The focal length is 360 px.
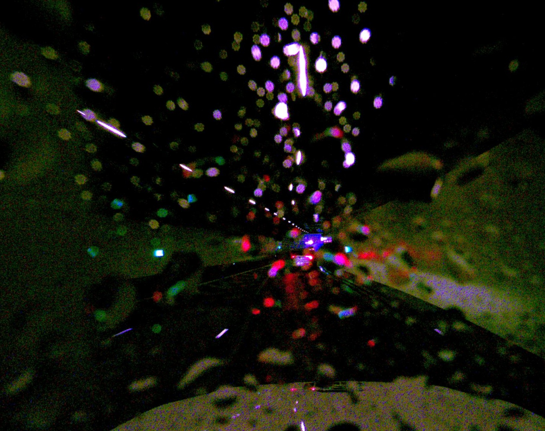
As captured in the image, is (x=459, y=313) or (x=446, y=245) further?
(x=446, y=245)

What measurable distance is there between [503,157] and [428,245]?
403 centimetres

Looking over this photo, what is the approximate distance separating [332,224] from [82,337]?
85.5 ft

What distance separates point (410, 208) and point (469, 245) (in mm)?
3900

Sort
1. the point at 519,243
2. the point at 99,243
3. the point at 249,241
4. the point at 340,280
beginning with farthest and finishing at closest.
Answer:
the point at 249,241, the point at 340,280, the point at 519,243, the point at 99,243

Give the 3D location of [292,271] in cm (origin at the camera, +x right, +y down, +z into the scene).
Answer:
(139, 344, 2195)

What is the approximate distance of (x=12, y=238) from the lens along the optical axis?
2737 mm

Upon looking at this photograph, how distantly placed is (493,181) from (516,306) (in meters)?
2.00

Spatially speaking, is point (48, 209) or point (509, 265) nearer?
point (48, 209)

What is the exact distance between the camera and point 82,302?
3274mm

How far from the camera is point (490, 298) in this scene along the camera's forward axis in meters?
5.45

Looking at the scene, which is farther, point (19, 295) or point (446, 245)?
point (446, 245)

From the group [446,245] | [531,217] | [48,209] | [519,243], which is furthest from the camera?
[446,245]

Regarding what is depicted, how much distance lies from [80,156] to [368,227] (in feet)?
44.4

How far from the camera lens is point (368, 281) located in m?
14.7

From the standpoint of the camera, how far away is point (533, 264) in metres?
4.25

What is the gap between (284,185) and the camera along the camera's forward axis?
67.0 feet

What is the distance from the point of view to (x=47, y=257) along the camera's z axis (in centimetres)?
301

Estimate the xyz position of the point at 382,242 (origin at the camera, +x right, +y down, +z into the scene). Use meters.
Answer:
(4.28, 1.01, 13.21)

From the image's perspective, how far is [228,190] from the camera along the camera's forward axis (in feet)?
74.4

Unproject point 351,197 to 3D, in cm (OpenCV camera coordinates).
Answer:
(429, -94, 1863)

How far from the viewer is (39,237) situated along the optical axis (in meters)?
2.96

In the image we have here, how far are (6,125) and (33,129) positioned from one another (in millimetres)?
220
